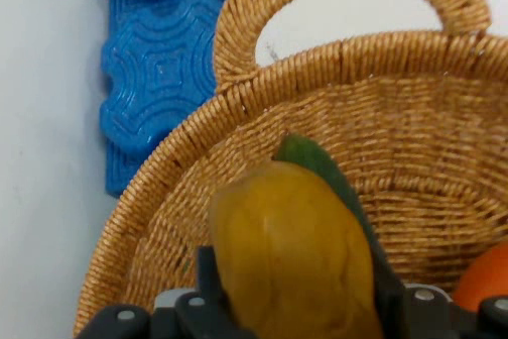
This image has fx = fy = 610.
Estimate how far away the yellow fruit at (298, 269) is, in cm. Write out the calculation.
Real size ≈ 4.1 cm
Edge pixels: (222, 281), (370, 258)
Apparent size = √((370 − 222)² + (281 − 258)²) = 150 px
Distance from the camera = focal length × real size ÷ apparent size = 610 × 4.1 ÷ 150 = 16.7 cm
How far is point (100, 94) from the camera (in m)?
0.516
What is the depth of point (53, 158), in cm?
44.9
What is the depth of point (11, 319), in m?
0.392
